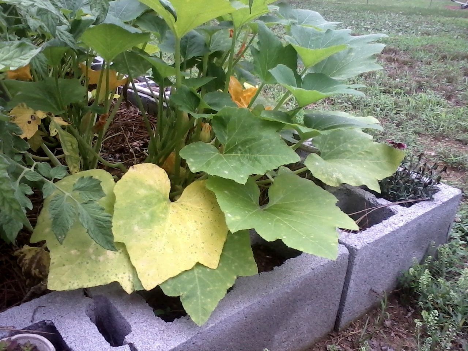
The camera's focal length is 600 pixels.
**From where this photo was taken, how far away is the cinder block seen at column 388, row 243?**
Close to 117.3cm.

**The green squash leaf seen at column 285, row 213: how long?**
My estimate is 26.1cm.

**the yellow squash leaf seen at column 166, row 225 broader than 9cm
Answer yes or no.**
yes

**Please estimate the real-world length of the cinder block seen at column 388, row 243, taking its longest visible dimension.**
About 35.9cm, I think.

